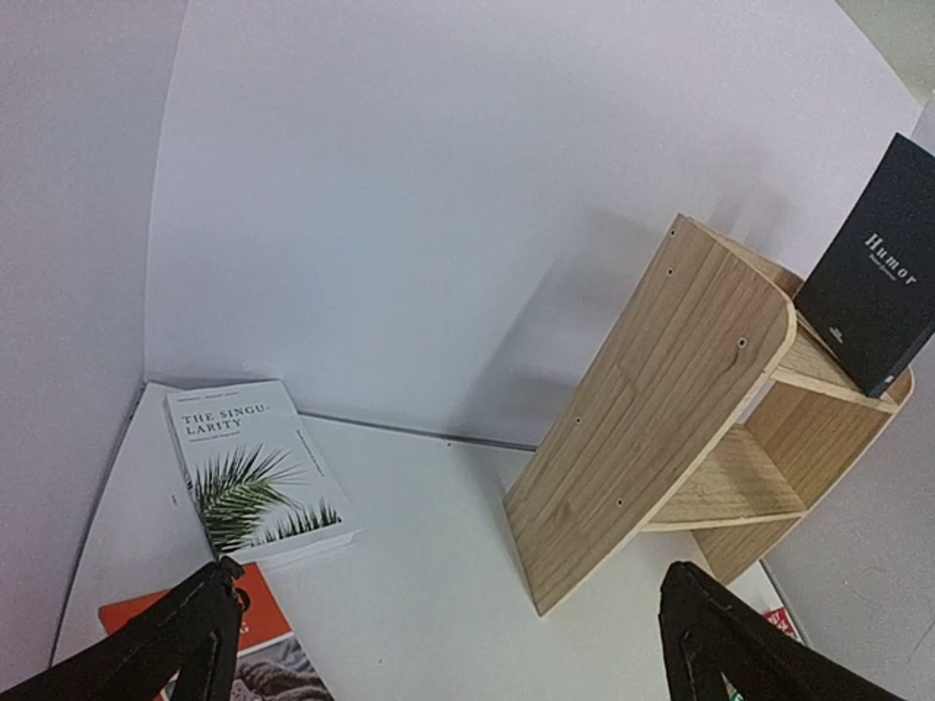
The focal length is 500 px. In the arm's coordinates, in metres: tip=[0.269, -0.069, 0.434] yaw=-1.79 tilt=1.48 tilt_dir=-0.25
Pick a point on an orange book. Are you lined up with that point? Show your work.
Orange book: at (273, 665)
Where the gripper would land if it went straight down: below the image
Error right in the image: about -0.026 m
Error up in the image: about 0.115 m
Image right, in the arm's axes = (cos(yaw), sin(yaw)) = (cos(-1.79), sin(-1.79)) = (-0.217, -0.976)
Image up, in the arm's axes = (-sin(yaw), cos(yaw)) = (0.976, -0.217)
Move = error right * image right + error up * image up = -0.026 * (-0.217, -0.976) + 0.115 * (0.976, -0.217) = (0.118, 0.000) m
Target = tip + move = (0.269, -0.069) + (0.118, 0.000) = (0.387, -0.069) m
Length of the move = sqrt(0.118^2 + 0.000^2) = 0.118 m
Lined up (within 0.02 m)? 0.118 >= 0.02, so no
